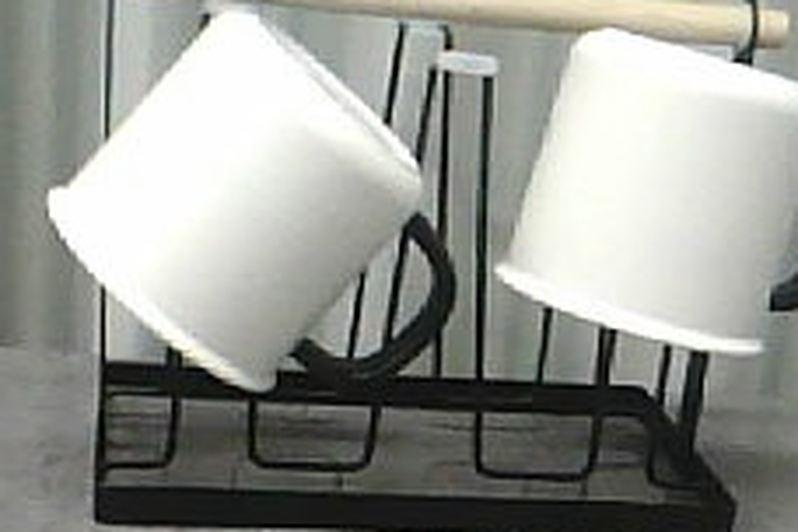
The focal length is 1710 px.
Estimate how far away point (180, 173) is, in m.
0.526
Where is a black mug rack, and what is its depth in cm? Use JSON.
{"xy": [463, 446], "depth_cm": 68.2}
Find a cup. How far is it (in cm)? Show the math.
Location: (680, 155)
Endpoints: (649, 336), (739, 64)
Size in pixels = sqrt((739 - 649)^2 + (336 - 64)^2) = 287 px
Actual size: about 8.8 cm
Depth = focal length * actual size / size in pixels = 1710 * 8.8 / 287 = 52.4 cm
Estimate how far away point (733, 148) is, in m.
0.532
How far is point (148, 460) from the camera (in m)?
0.635
